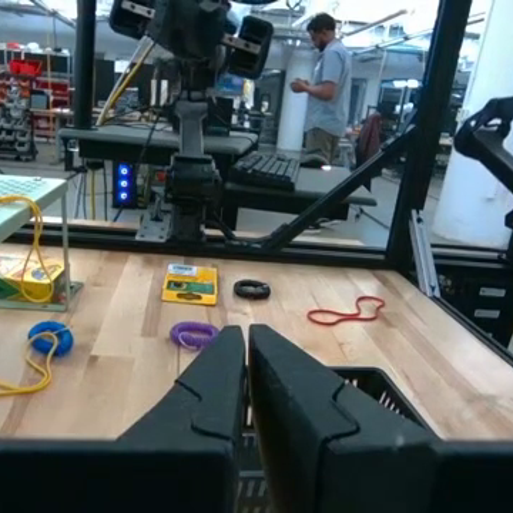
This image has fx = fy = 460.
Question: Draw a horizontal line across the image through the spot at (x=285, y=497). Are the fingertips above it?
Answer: Yes.

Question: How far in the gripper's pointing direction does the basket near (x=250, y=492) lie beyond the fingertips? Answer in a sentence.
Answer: Ignoring sideways offset, the basket near (x=250, y=492) is ahead of the fingertips along the gripper's pointing direction by 10.9 centimeters.

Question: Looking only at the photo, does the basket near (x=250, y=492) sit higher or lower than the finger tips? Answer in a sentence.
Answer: The basket near (x=250, y=492) is lower in the photo.

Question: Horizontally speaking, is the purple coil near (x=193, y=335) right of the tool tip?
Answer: No.

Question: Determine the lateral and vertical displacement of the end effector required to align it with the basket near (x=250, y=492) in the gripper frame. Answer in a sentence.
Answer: The in-plane displacement from the gripper axis to the basket near (x=250, y=492) amounts to 1.6 centimeters to the right and 16.2 centimeters down.

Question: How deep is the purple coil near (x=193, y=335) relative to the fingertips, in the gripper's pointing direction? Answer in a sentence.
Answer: The fingertips would come level with the purple coil near (x=193, y=335) after a forward move of 35.3 centimeters.

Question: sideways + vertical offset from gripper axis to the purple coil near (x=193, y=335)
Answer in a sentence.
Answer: Aligning the claw with the purple coil near (x=193, y=335) in the gripper's own frame takes 2.5 centimeters to the left and 19.5 centimeters down.

